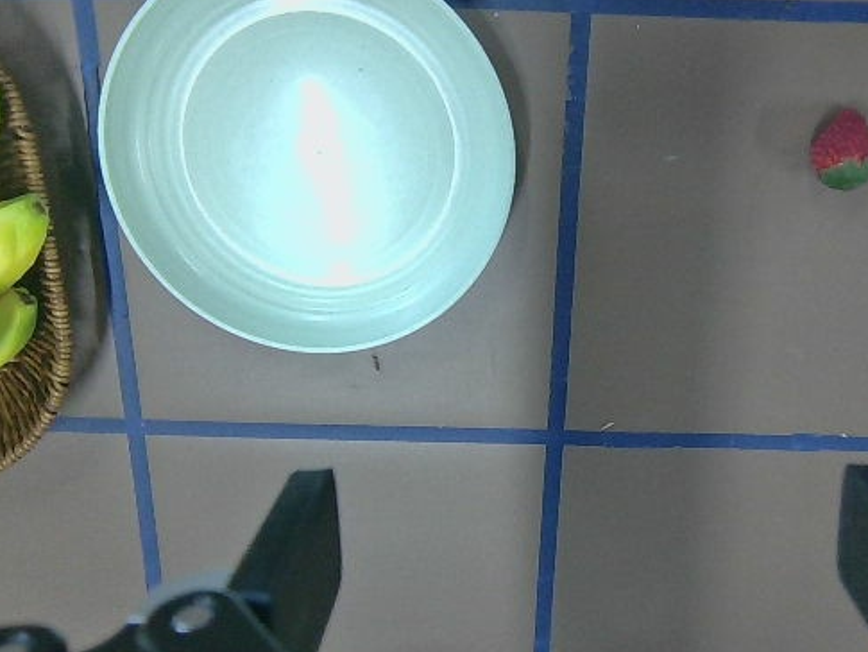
Placing a thin print of this photo face down on a lightbox and looking down through the paper, which side would the strawberry seen at column 845, row 153 appear on: right or left? Return JSON. Answer: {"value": "left"}
To find the strawberry seen at column 845, row 153 in a copy of this photo rotated 180 degrees, should you look on the right or left? Return JSON. Answer: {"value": "left"}
